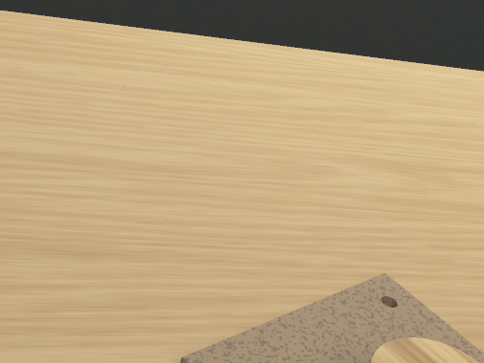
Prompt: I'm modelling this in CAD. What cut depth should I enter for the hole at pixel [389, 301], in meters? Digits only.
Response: 0.004

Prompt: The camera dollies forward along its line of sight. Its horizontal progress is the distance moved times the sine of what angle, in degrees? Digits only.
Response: 59

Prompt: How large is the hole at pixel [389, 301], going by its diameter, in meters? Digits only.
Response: 0.008

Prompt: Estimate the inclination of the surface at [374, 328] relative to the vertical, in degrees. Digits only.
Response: 90

